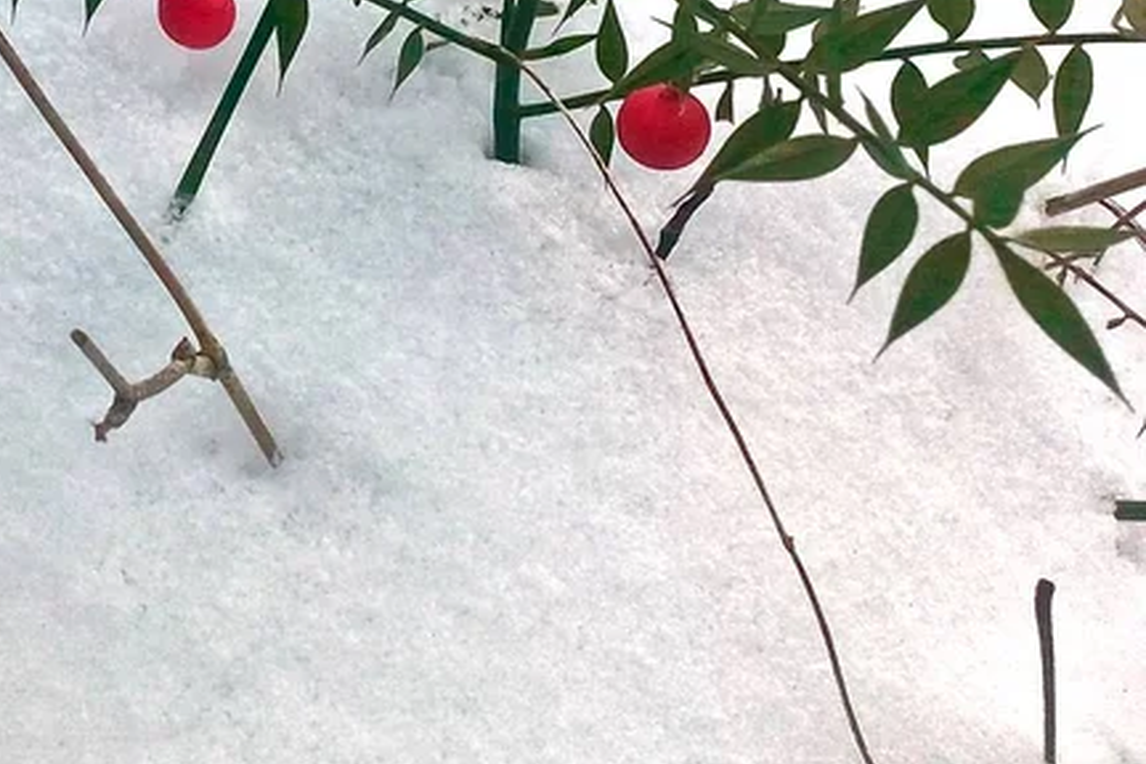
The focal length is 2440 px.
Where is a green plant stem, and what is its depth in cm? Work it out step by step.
Pixel: (879, 59)
Edge pixels: (523, 107), (1139, 38)
Size in pixels = √((1139 − 523)² + (107 − 38)²) = 620 px
Real size ≈ 7.0 cm
Distance = focal length × real size / size in pixels = 2440 × 7.0 / 620 = 27.5 cm
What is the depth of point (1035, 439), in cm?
34.0
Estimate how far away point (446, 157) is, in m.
0.358
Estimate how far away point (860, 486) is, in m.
0.327
